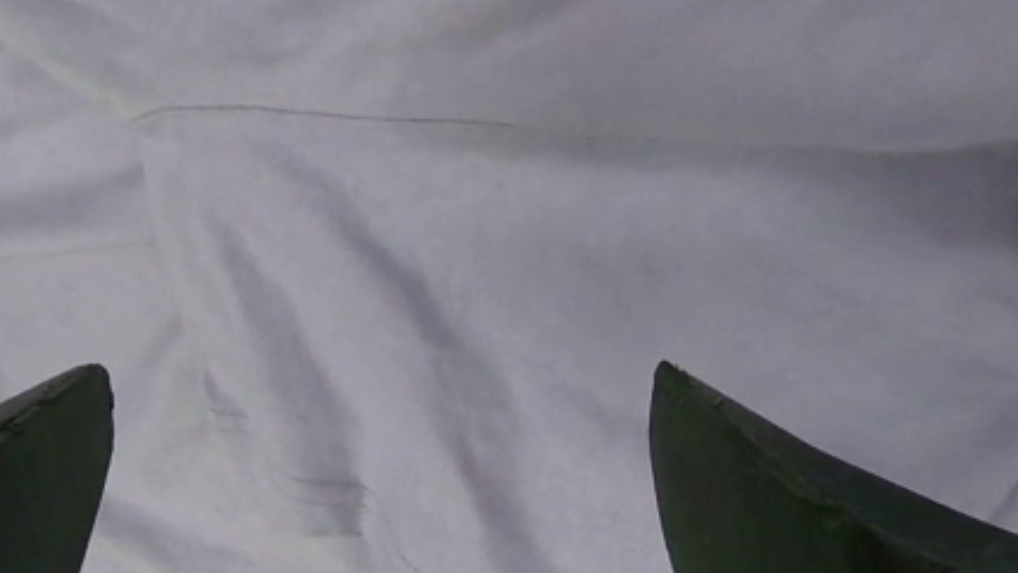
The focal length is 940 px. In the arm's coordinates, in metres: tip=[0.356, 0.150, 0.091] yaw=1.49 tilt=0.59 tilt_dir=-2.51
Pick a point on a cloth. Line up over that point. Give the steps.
Cloth: pixel (372, 96)
Where the gripper would land: (522, 223)
Gap right in the picture ≈ -0.036 m
Gap up in the picture ≈ 0.026 m
Picture right, in the arm's axes = (cos(yaw), sin(yaw)) = (cos(1.49), sin(1.49)) = (0.081, 0.997)
Picture up, in the arm's axes = (-sin(yaw), cos(yaw)) = (-0.997, 0.081)
Move = gap right * picture right + gap up * picture up = -0.036 * (0.081, 0.997) + 0.026 * (-0.997, 0.081) = (-0.029, -0.034) m
Goal = tip + move = (0.356, 0.150) + (-0.029, -0.034) = (0.327, 0.116) m
Length of the move = sqrt((-0.029)^2 + (-0.034)^2) = 0.045 m
Lined up to begin with (within 0.02 m)? 0.045 >= 0.02, so no
